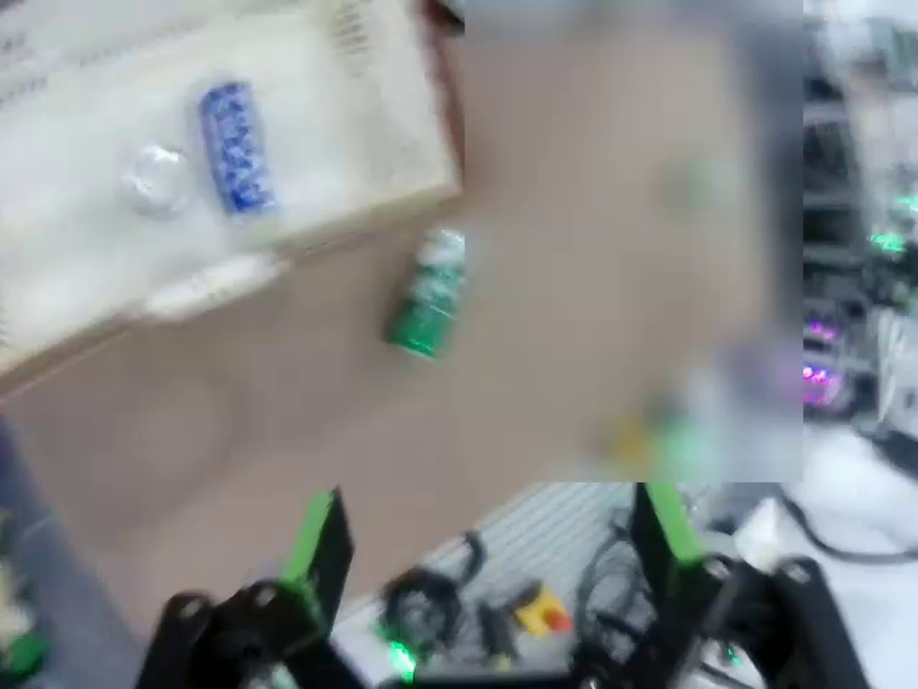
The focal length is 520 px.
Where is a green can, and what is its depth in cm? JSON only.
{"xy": [422, 326], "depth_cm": 51.8}
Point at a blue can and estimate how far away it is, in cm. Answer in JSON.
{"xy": [234, 142], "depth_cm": 40.2}
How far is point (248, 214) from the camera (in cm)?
45.6
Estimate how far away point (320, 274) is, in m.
0.506
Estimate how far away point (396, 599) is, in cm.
73.2
